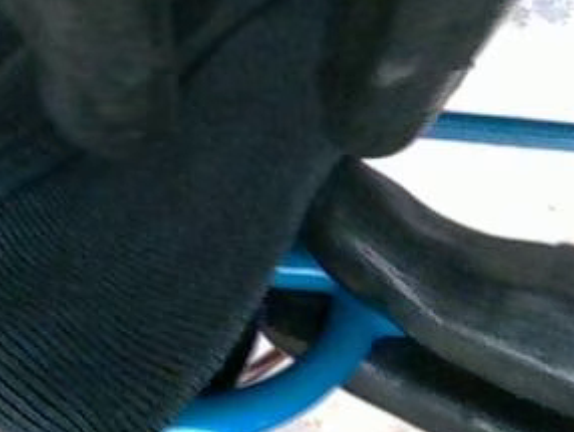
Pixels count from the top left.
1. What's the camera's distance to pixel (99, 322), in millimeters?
~95mm
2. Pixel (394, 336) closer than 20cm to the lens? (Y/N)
Y
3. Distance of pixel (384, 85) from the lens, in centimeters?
~8.4cm
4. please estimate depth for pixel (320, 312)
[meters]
~0.130m
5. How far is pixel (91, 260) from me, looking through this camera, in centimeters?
~10.0cm
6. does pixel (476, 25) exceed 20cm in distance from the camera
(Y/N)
N
